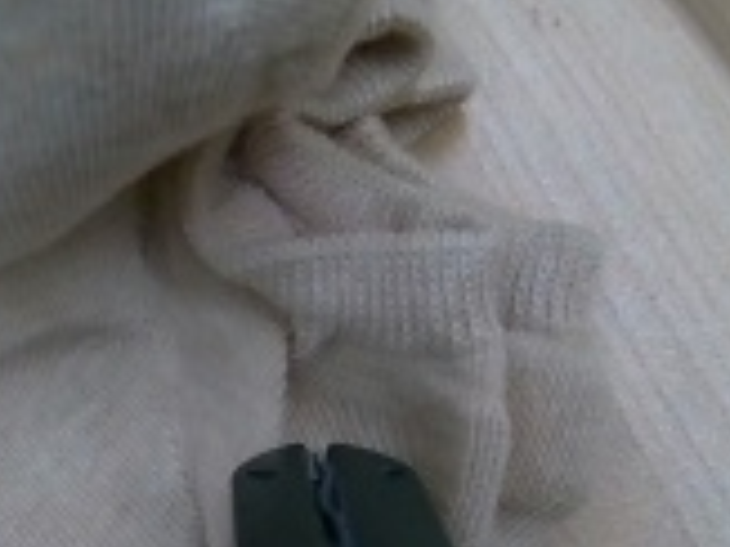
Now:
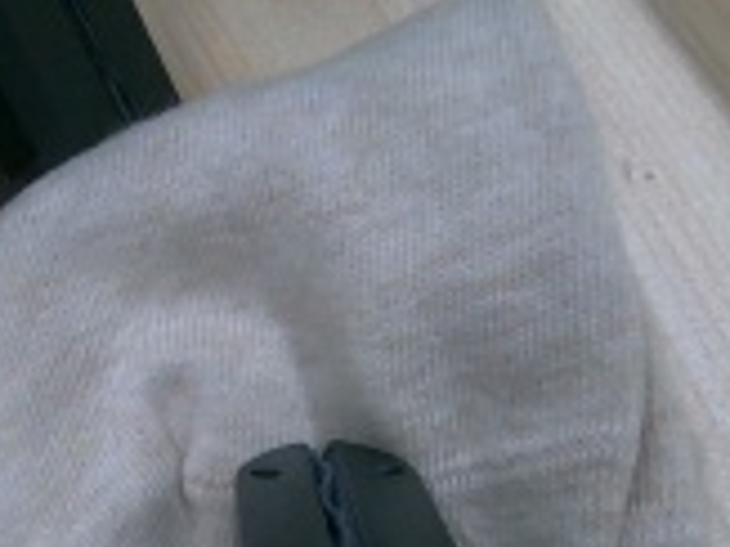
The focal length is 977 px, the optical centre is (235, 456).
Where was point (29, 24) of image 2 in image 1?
out of view
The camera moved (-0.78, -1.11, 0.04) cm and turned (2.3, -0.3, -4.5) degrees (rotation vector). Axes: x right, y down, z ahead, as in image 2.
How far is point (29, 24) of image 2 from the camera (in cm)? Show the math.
Match in image 1: out of view, so can't triangulate
Depth by eye ≈ 10.0 cm
